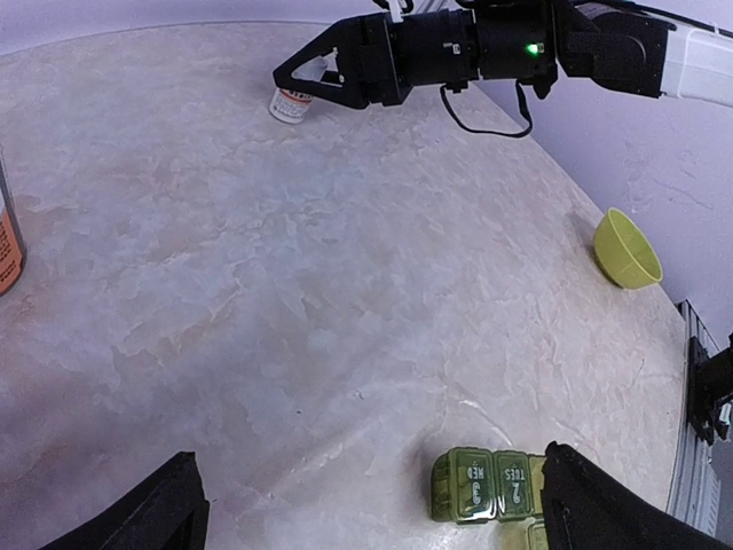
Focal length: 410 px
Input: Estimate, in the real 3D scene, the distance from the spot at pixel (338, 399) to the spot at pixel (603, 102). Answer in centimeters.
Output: Straight line: 65.5 centimeters.
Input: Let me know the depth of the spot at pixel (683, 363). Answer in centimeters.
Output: Somewhere near 44.3 centimeters.
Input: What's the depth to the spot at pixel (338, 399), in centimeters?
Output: Estimated at 20.8 centimeters.
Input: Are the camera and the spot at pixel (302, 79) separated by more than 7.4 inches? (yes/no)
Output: yes
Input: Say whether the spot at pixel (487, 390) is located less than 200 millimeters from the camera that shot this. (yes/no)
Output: no
